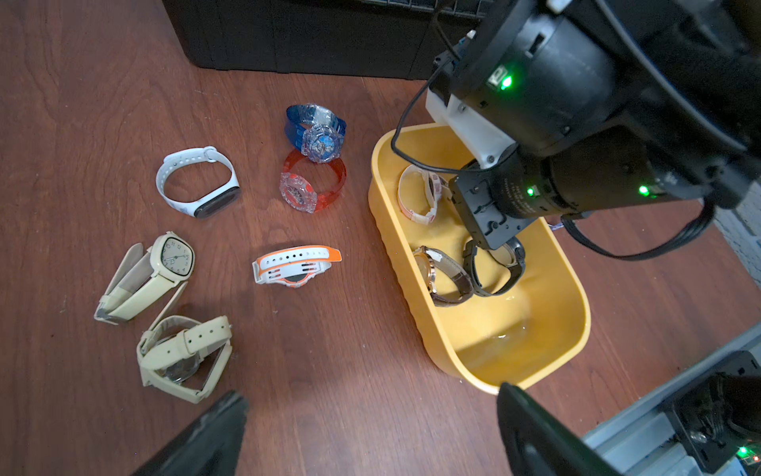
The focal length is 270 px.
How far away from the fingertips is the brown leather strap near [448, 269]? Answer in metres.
About 0.21 metres
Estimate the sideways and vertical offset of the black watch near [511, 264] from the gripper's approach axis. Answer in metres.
Right by 0.15 metres, then down by 0.07 metres
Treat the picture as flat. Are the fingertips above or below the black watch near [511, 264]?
Below
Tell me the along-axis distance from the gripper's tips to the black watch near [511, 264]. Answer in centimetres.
About 19 centimetres
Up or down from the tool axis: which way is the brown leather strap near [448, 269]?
Down
